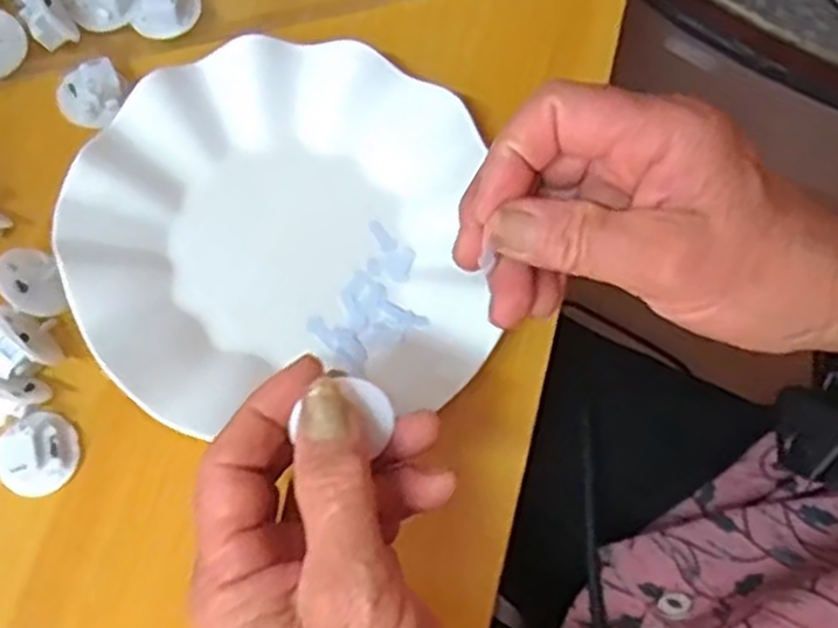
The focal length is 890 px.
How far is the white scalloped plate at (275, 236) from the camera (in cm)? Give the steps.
Edge pixels: (61, 281), (486, 281)
True size ≈ 18.1 cm
Size in pixels = 486 − 61 = 425 px
Distance from the camera = focal length × true size / size in pixels = 890 × 18.1 / 425 = 37.9 cm
